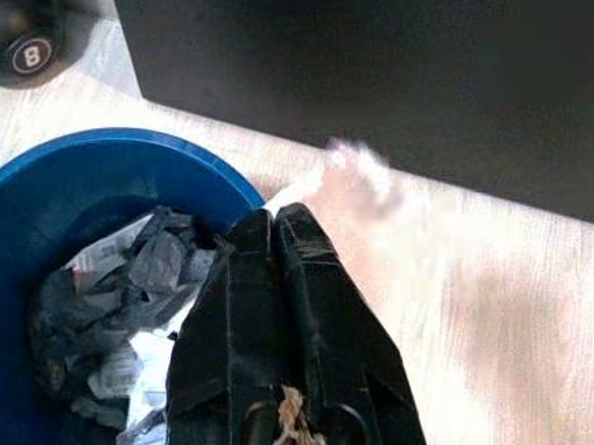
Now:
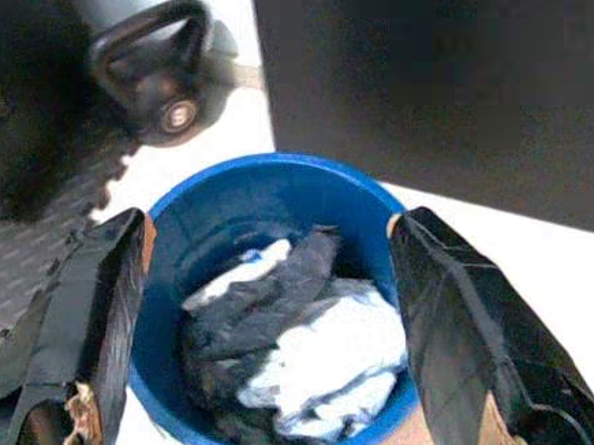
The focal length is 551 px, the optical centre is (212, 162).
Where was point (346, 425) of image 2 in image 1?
hidden
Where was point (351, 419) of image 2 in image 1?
hidden
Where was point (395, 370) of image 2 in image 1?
hidden
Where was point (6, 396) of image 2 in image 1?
on the gripper
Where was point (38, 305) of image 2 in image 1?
on the gripper
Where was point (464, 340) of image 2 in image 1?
on the gripper
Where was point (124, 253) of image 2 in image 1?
on the gripper
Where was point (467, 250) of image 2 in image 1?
on the gripper
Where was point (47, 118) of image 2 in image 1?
out of view
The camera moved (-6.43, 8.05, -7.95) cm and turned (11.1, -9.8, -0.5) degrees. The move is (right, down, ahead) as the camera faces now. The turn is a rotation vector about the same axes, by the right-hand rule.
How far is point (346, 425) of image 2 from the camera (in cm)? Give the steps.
Match in image 1: hidden, so can't triangulate
Depth by eye ≈ 50.4 cm
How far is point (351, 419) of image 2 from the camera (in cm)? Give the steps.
Match in image 1: hidden, so can't triangulate
Depth by eye ≈ 50.1 cm
